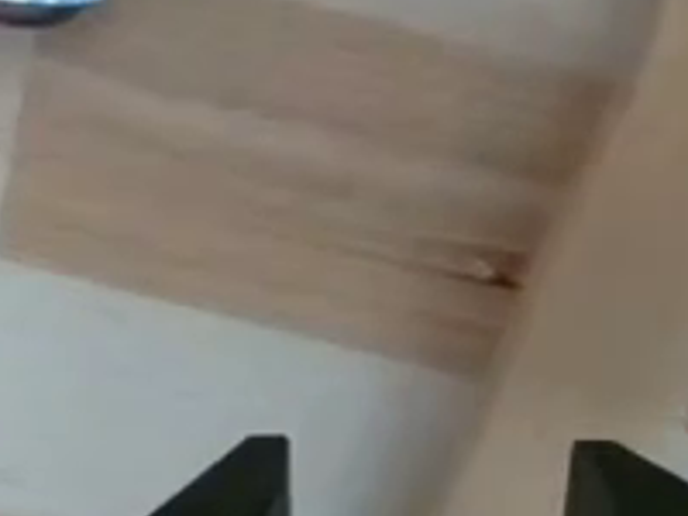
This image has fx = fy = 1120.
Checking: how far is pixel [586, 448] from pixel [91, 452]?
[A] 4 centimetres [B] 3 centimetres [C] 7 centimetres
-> [C] 7 centimetres
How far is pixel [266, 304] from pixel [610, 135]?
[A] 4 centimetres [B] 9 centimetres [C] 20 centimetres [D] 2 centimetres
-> [A] 4 centimetres
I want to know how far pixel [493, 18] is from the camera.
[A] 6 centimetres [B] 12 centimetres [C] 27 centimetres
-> [B] 12 centimetres
